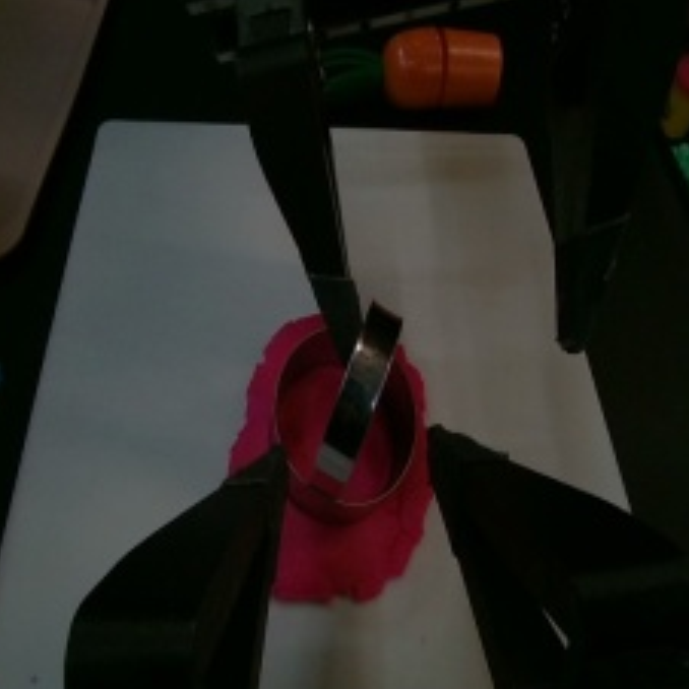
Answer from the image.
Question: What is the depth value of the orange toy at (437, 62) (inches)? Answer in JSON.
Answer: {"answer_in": 11.5}

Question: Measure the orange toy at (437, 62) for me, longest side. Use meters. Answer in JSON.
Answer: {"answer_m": 0.073}

